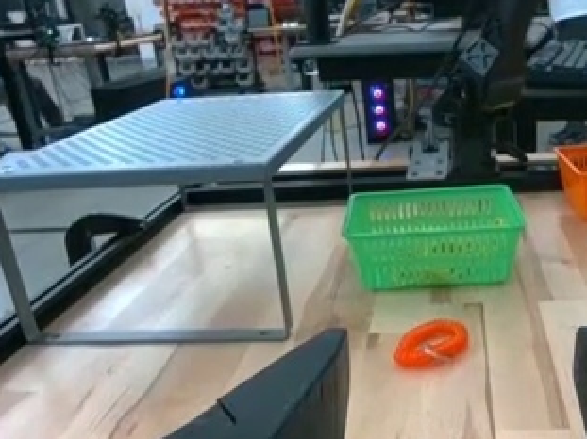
Of the two, the spot at [82, 74] and the spot at [282, 343], the one nearest the camera is the spot at [282, 343].
The distance separating the spot at [282, 343] and the spot at [510, 240] is roughly 7.7 in.
The spot at [72, 97] has a depth from the camera of 175.8 in.
The spot at [510, 240] has a depth from the camera of 18.5 in.
Between the spot at [242, 245] and the spot at [65, 176], the nearer to the camera turns out to be the spot at [65, 176].
